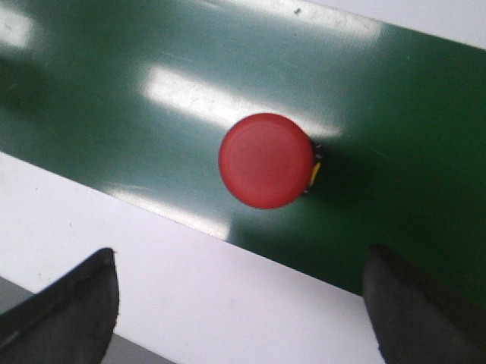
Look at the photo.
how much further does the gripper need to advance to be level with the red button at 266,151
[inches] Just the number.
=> 1.1
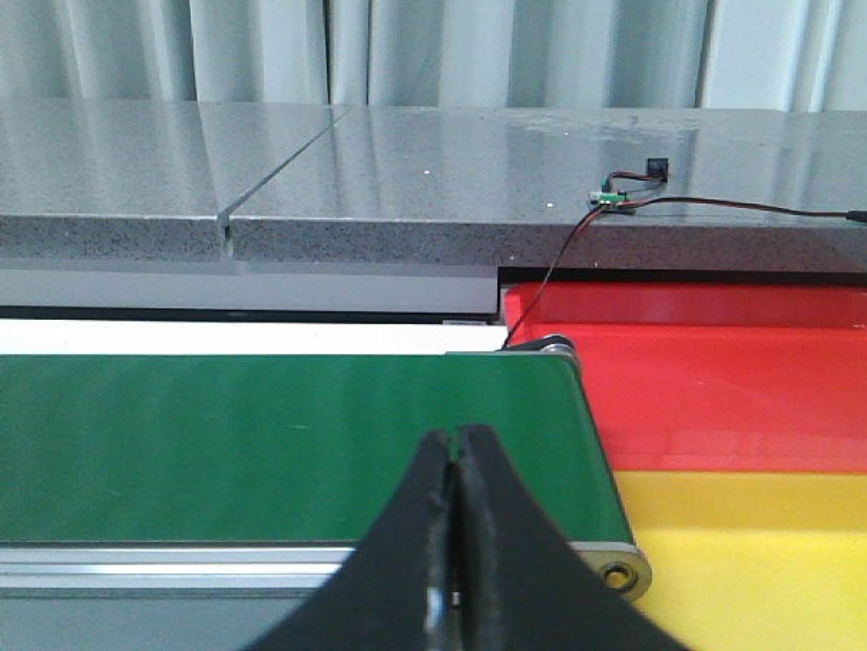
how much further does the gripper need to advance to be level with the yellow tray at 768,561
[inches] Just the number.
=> 7.4
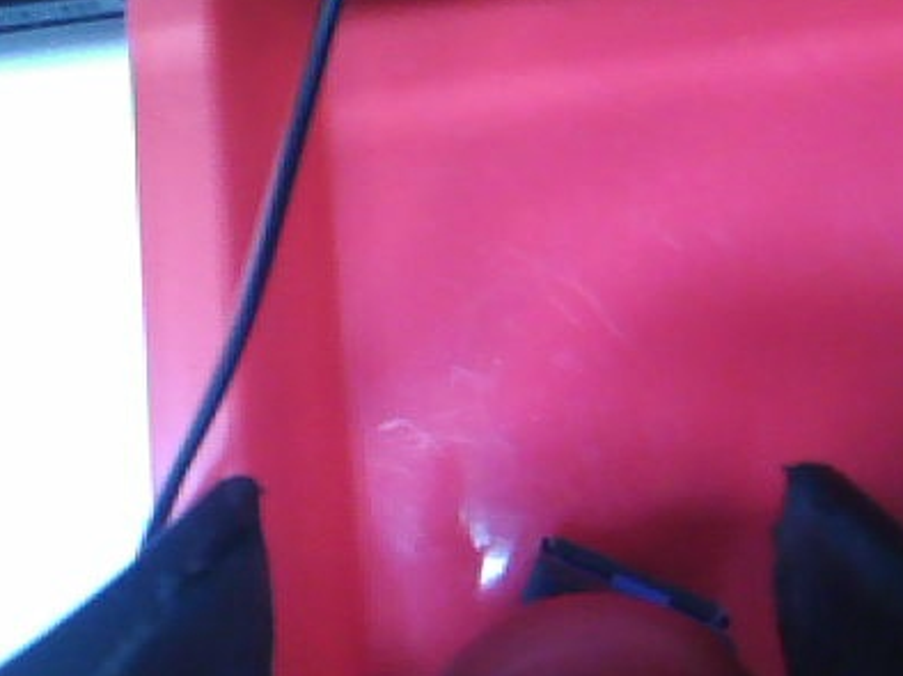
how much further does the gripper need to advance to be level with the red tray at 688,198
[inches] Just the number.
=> 3.4
